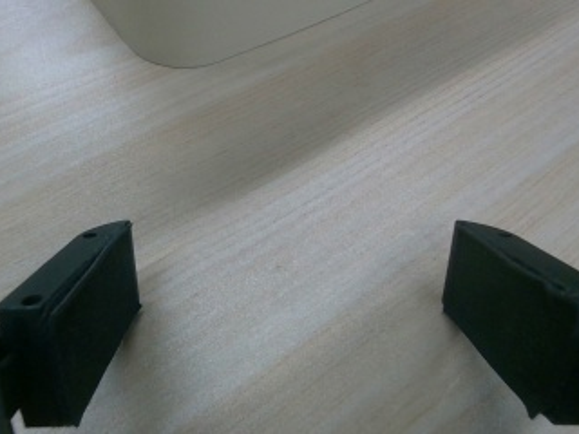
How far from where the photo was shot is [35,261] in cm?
10.4

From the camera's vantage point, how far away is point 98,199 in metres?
0.115

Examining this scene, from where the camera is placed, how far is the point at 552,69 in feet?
0.518

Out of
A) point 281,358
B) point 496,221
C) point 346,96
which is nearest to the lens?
point 281,358

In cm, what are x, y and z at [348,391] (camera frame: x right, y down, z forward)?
(1.4, 4.2, 9.6)

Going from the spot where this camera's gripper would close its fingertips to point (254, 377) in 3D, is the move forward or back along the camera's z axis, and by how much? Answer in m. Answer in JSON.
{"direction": "back", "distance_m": 0.018}

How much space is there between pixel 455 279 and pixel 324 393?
0.041 meters

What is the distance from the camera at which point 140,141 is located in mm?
127

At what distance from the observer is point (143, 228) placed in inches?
4.40

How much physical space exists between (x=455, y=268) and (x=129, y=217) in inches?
3.46

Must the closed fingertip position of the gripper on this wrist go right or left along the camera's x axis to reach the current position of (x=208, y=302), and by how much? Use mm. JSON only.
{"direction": "left", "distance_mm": 23}

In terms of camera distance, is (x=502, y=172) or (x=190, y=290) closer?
(x=190, y=290)

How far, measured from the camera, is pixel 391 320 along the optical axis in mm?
105

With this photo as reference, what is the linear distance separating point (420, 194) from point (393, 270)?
2.8cm

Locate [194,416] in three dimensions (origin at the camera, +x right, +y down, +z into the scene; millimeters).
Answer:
(-22, 47, 90)

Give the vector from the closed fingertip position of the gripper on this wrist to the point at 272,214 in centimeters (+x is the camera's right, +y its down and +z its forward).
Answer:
(-0.7, -0.8, 0.4)

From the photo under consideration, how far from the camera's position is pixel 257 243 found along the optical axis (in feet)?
0.370

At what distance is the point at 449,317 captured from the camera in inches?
4.20

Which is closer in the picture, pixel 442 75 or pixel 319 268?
pixel 319 268

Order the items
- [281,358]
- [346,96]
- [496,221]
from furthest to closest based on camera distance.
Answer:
[346,96] → [496,221] → [281,358]

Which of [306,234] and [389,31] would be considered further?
[389,31]

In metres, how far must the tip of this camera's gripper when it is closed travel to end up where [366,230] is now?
0.021

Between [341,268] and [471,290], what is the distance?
3.6cm

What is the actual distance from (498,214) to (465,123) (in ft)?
0.119

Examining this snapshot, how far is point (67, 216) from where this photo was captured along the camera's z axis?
11.2cm

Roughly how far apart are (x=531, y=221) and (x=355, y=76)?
7.7 cm

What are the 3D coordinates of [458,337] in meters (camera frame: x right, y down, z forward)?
(0.044, 0.031, 0.105)
